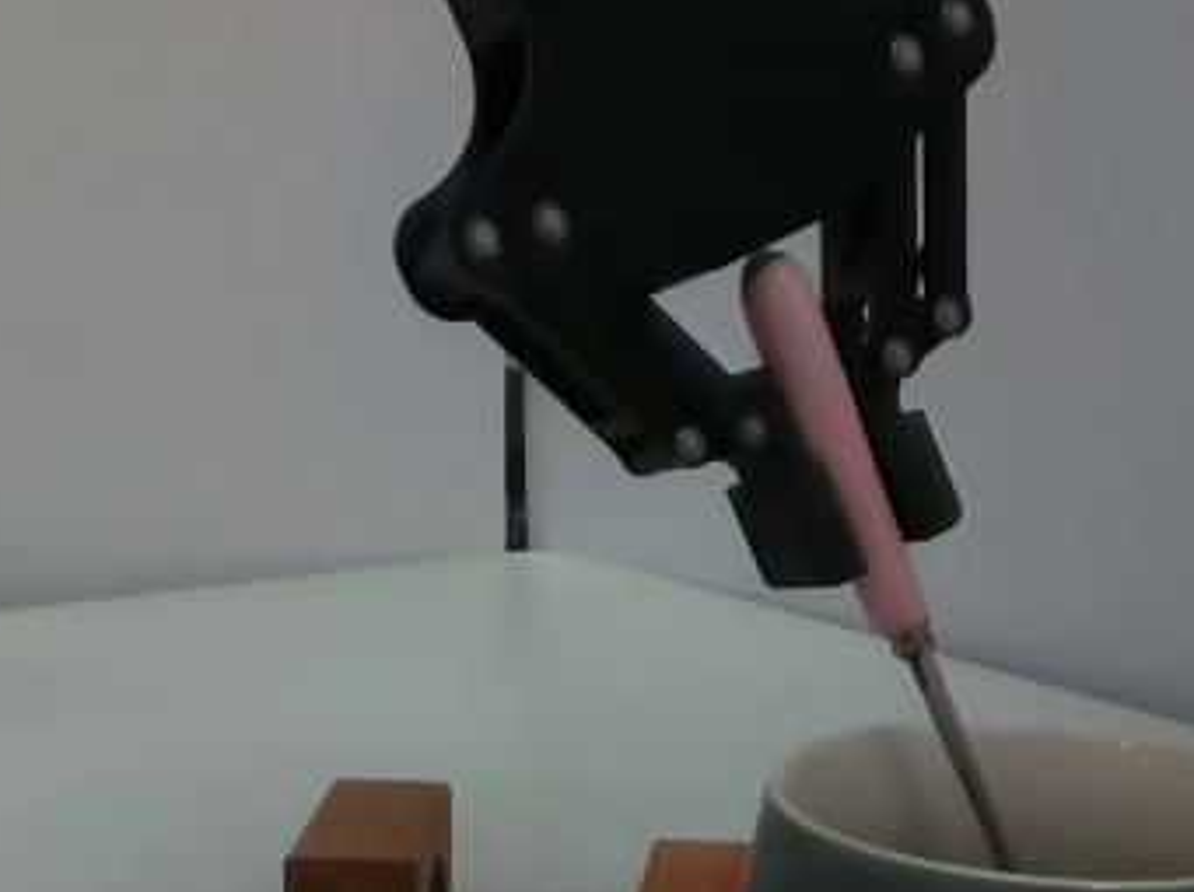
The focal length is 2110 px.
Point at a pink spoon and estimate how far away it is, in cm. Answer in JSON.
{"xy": [793, 337], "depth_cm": 30.8}
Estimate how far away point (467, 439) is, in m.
0.92
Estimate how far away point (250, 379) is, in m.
0.87
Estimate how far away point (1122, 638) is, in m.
0.68
